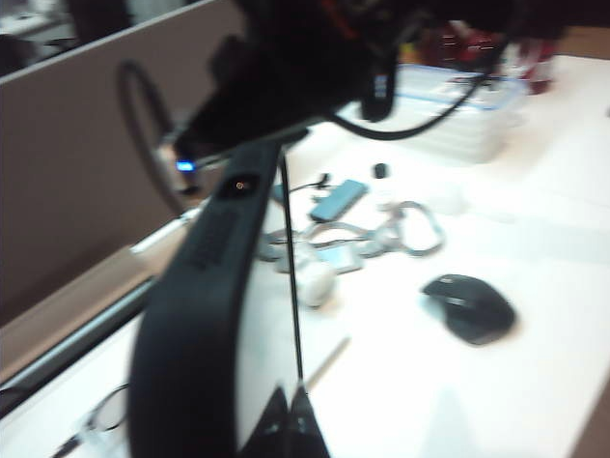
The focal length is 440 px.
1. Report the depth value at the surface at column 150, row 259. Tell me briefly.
Somewhere near 80.5 centimeters.
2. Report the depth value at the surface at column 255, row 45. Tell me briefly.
Somewhere near 18.8 centimeters.
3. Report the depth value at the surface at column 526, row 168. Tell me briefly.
Somewhere near 79.4 centimeters.
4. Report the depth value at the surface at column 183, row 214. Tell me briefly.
Somewhere near 84.7 centimeters.
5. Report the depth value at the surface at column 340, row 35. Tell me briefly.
Somewhere near 18.6 centimeters.
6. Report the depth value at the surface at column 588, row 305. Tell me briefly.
Somewhere near 55.2 centimeters.
